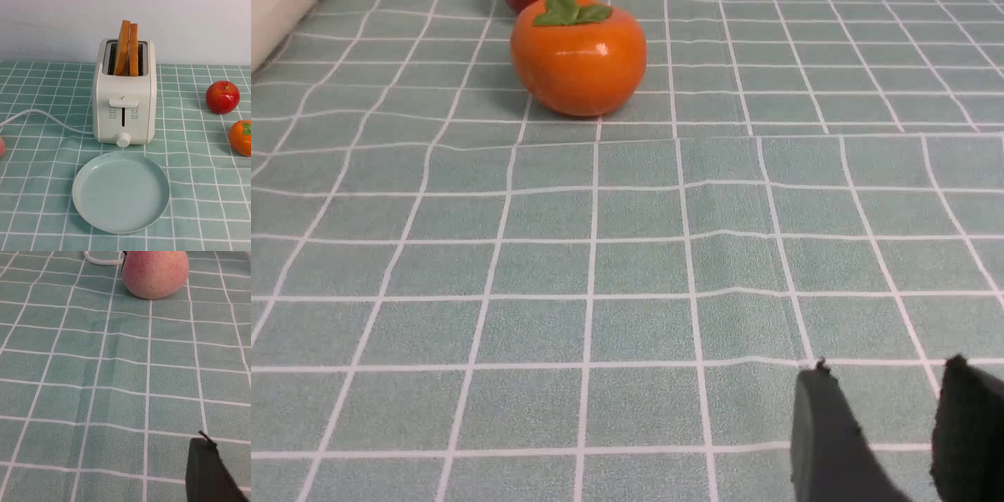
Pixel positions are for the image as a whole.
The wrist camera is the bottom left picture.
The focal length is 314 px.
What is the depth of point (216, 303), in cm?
37.8
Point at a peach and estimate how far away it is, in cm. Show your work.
Pixel: (155, 273)
Opposite edges: (122, 275), (188, 275)
Apparent size = 188 - 122 = 66 px
Real size: about 7.3 cm
Depth = focal length * real size / apparent size = 314 * 7.3 / 66 = 34.7 cm
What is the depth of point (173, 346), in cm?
31.2
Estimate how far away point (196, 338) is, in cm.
32.5
